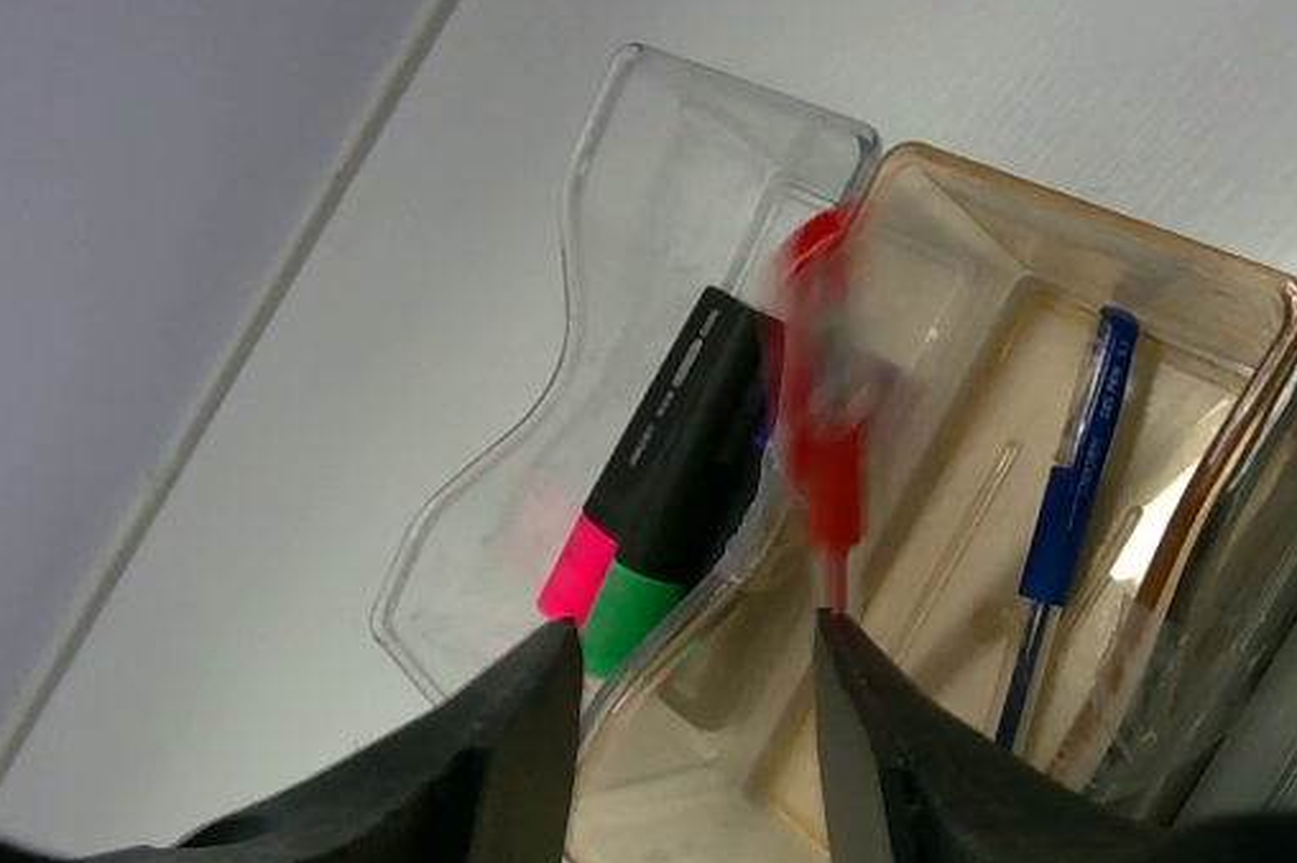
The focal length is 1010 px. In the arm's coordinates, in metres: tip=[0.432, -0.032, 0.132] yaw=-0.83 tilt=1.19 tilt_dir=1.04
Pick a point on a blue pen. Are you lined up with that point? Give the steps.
Blue pen: at (1099, 397)
Going straight down, the gripper lands at: (987, 672)
Error right in the image ≈ 0.034 m
Error up in the image ≈ 0.055 m
Image right, in the arm's axes = (cos(yaw), sin(yaw)) = (cos(-0.83), sin(-0.83)) = (0.675, -0.738)
Image up, in the arm's axes = (-sin(yaw), cos(yaw)) = (0.738, 0.675)
Move = error right * image right + error up * image up = 0.034 * (0.675, -0.738) + 0.055 * (0.738, 0.675) = (0.064, 0.012) m
Goal = tip + move = (0.432, -0.032) + (0.064, 0.012) = (0.496, -0.020) m
Length of the move = sqrt(0.064^2 + 0.012^2) = 0.065 m
Lined up (within 0.02 m)? 0.065 >= 0.02, so no
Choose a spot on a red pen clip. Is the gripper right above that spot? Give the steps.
Red pen clip: at (825, 384)
Going straight down, the gripper lands at: (987, 672)
Error right in the image ≈ -0.007 m
Error up in the image ≈ 0.056 m
Image right, in the arm's axes = (cos(yaw), sin(yaw)) = (cos(-0.83), sin(-0.83)) = (0.675, -0.738)
Image up, in the arm's axes = (-sin(yaw), cos(yaw)) = (0.738, 0.675)
Move = error right * image right + error up * image up = -0.007 * (0.675, -0.738) + 0.056 * (0.738, 0.675) = (0.037, 0.043) m
Goal = tip + move = (0.432, -0.032) + (0.037, 0.043) = (0.469, 0.011) m
Length of the move = sqrt(0.037^2 + 0.043^2) = 0.057 m
Lined up (within 0.02 m)? 0.057 >= 0.02, so no
